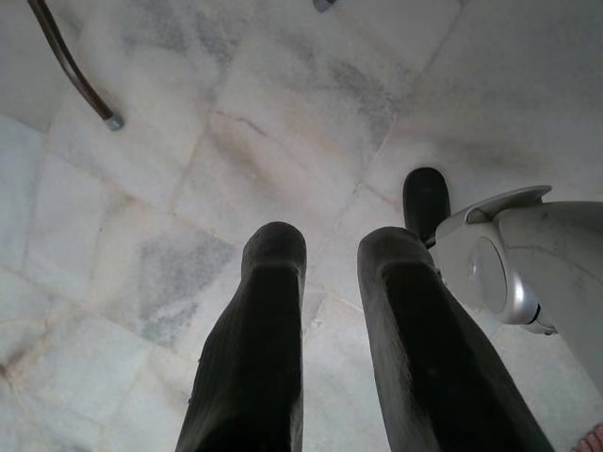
How far does the camera sit from pixel (464, 251)?
1) 8.0 cm
2) 15.5 cm
3) 30.1 cm
3
how far is it pixel (552, 399) to pixel (555, 207)
1) 32.4 cm
2) 53.7 cm
2
Tell me how much more distant pixel (73, 297) is than pixel (552, 399).
1) 9.3 cm
2) 18.0 cm
3) 4.8 cm
4) 2.4 cm
1
How far is pixel (57, 80) from me, looking through this camera?
1) 63.1 cm
2) 119.5 cm
1
What distance is there between pixel (57, 80) and pixel (464, 251)?
1) 32.4 cm
2) 303.3 cm
3) 143.9 cm
4) 68.3 cm
4
Ranking pixel (555, 207) and pixel (579, 386) by distance from the camera, which comes out farther?
1) pixel (579, 386)
2) pixel (555, 207)
1
From pixel (73, 297), how far is pixel (579, 386)?
1) 86.3 cm
2) 145.6 cm
1
Compute the depth of pixel (429, 94) in camera coordinates.
1) 55.7 cm
2) 38.8 cm
1
